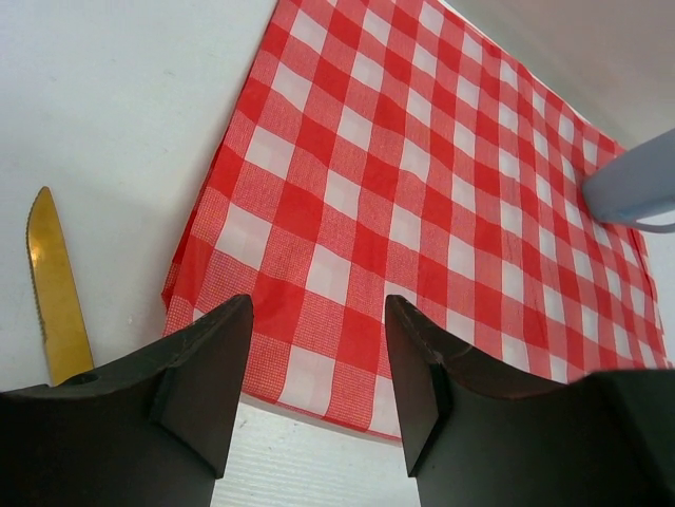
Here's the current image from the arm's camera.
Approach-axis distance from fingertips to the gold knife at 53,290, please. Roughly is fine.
2 centimeters.
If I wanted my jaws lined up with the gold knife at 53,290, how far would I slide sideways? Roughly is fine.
12 centimeters to the left.
